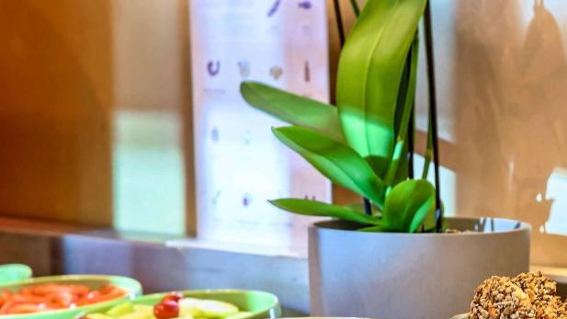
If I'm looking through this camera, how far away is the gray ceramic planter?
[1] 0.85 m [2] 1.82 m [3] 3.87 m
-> 2
